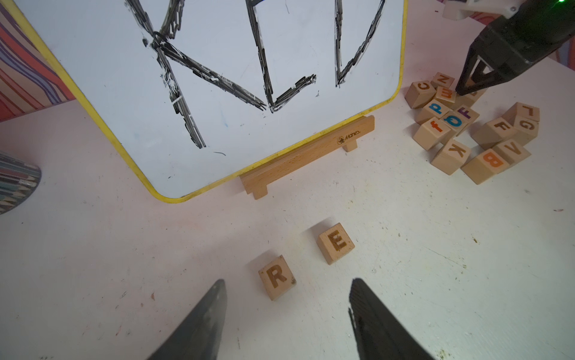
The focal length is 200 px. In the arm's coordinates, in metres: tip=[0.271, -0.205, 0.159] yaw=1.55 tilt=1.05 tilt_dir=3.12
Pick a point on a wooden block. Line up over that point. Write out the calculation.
Wooden block: pixel (276, 275)
Where the gripper would land: (288, 306)
Gap right in the image ≈ -0.012 m
Gap up in the image ≈ 0.024 m
Image right, in the arm's axes = (cos(yaw), sin(yaw)) = (cos(1.55), sin(1.55)) = (0.021, 1.000)
Image up, in the arm's axes = (-sin(yaw), cos(yaw)) = (-1.000, 0.021)
Move = gap right · image right + gap up · image up = -0.012 · (0.021, 1.000) + 0.024 · (-1.000, 0.021) = (-0.024, -0.011) m
Target = tip + move = (0.271, -0.205) + (-0.024, -0.011) = (0.247, -0.216) m
Distance to move = √((-0.024)² + (-0.011)²) = 0.026 m
Already lined up (within 0.02 m)? 0.026 ≥ 0.02, so no
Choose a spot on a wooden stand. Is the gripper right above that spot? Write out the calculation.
Wooden stand: pixel (342, 138)
Where the gripper would land: (288, 306)
Gap right in the image ≈ 0.069 m
Gap up in the image ≈ 0.169 m
Image right, in the arm's axes = (cos(yaw), sin(yaw)) = (cos(1.55), sin(1.55)) = (0.021, 1.000)
Image up, in the arm's axes = (-sin(yaw), cos(yaw)) = (-1.000, 0.021)
Move = gap right · image right + gap up · image up = 0.069 · (0.021, 1.000) + 0.169 · (-1.000, 0.021) = (-0.168, 0.073) m
Target = tip + move = (0.271, -0.205) + (-0.168, 0.073) = (0.103, -0.132) m
Distance to move = √((-0.168)² + 0.073²) = 0.183 m
Lined up (within 0.02 m)? 0.183 ≥ 0.02, so no
